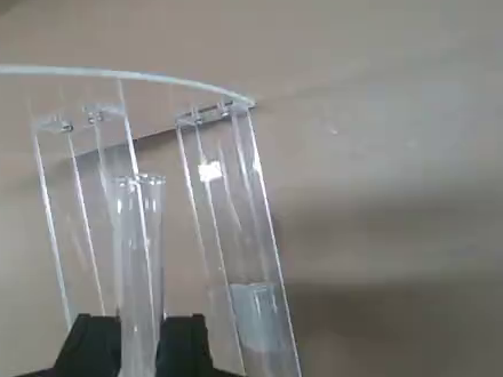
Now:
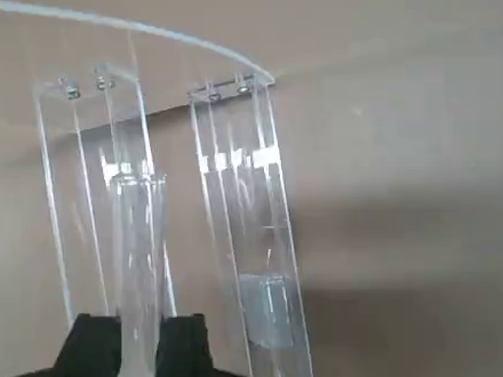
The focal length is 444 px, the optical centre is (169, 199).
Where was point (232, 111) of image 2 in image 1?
[220, 130]
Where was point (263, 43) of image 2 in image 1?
[241, 68]
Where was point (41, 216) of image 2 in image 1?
[44, 233]
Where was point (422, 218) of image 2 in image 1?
[392, 224]
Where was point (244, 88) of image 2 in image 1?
[225, 113]
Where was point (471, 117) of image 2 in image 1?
[431, 129]
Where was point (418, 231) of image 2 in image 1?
[390, 235]
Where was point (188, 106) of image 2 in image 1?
[174, 130]
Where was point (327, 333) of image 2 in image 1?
[311, 333]
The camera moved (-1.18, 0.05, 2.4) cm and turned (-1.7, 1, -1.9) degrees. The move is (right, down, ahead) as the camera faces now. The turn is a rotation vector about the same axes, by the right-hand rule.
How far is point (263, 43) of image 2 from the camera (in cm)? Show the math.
Match in image 1: (241, 68)
Lens distortion: small
Corrected for the turn = (241, 68) rotated by (1.7, -1, 1.9) degrees = (238, 56)
Shift in x = 238 − 263 = -25 px
Pixels from centre = 238 − 169 = 69 px
Depth = (focal length × move right − pixels from centre × move ahead) / shift = (444 × (-1.18) − 69 × 2.4) / (-25) = (-523.92 − 165.6) / (-25) = -689.52 / (-25) = 27.6 cm
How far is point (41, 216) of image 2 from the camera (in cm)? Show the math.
Match in image 1: (44, 233)
Lens distortion: small
Corrected for the turn = (44, 233) rotated by (1.7, -1, 1.9) degrees = (35, 216)
Shift in x = 35 − 41 = -6 px, too small to triangulate
Estimated depth ≈ 36.0 cm
